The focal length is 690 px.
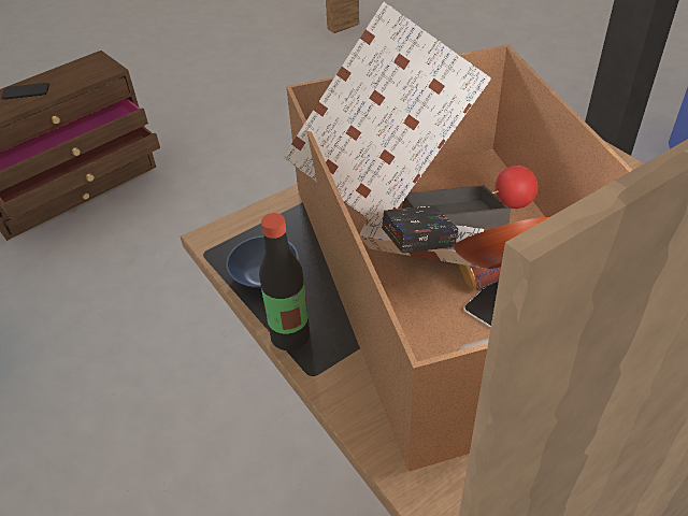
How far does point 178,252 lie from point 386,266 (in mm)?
1483

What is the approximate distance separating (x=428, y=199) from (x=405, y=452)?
45.6 cm

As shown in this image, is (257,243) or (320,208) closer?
(320,208)

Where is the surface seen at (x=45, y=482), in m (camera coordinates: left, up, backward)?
(0.800, -0.601, -1.842)

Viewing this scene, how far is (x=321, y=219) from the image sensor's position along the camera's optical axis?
3.577ft

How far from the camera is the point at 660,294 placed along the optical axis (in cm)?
54.6

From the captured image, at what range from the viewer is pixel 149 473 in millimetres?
1847

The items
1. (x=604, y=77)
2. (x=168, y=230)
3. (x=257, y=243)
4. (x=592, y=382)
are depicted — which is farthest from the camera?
(x=168, y=230)

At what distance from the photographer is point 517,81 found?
118.8cm

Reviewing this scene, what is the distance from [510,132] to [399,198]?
1.140 feet

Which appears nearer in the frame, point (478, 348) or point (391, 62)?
point (478, 348)

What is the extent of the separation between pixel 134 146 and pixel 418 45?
5.800 feet

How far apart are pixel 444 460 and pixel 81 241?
6.553ft

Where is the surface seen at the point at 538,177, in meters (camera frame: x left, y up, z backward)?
(-0.338, 0.139, -1.196)

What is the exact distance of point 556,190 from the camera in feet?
3.753

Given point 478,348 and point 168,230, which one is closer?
point 478,348

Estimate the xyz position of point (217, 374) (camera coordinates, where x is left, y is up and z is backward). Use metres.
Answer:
(0.381, -0.351, -2.070)

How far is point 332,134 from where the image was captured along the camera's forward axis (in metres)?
1.032

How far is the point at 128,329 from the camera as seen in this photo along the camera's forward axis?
2.211 m

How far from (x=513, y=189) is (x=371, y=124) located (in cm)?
24.5

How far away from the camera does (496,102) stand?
127.4cm

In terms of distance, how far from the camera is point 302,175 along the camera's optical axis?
3.895 feet

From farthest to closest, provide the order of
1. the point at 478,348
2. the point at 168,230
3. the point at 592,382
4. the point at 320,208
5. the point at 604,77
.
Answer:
the point at 168,230
the point at 604,77
the point at 320,208
the point at 478,348
the point at 592,382
